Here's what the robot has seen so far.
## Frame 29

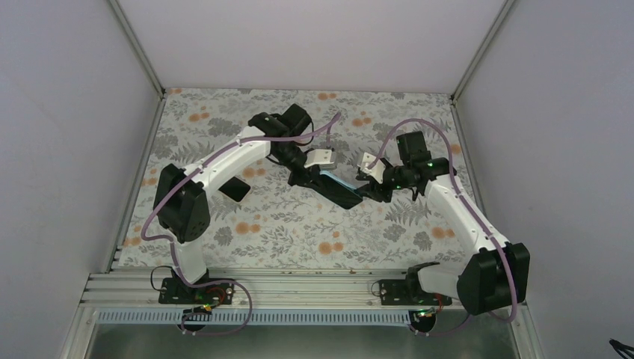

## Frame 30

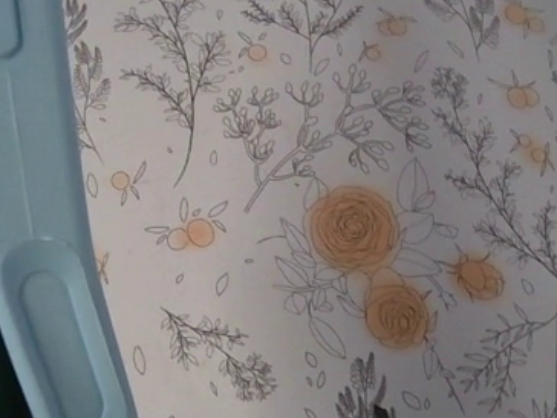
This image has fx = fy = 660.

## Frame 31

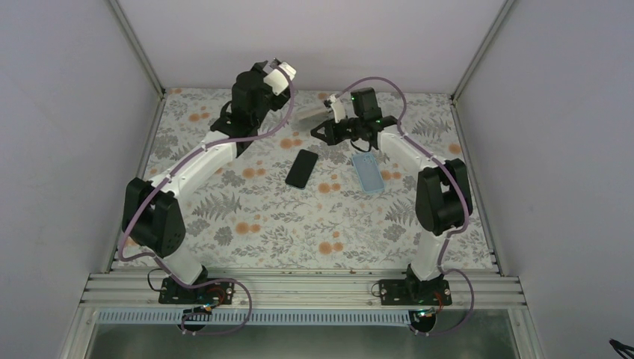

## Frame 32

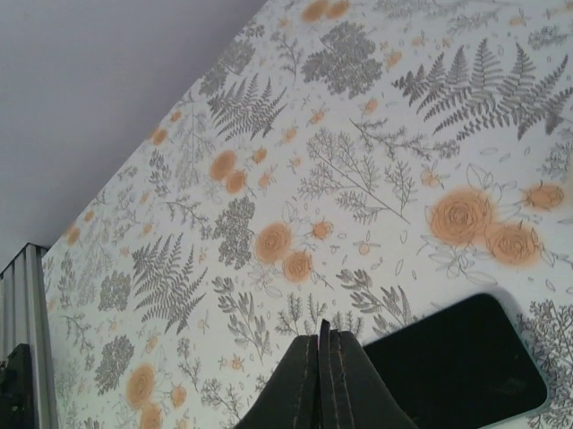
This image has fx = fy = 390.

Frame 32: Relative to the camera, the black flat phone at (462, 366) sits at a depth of 222 mm.
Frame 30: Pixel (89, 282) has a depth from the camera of 70 mm.
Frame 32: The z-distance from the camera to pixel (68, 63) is 571 mm.
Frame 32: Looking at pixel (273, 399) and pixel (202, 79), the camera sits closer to pixel (273, 399).
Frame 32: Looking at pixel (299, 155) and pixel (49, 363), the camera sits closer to pixel (299, 155).
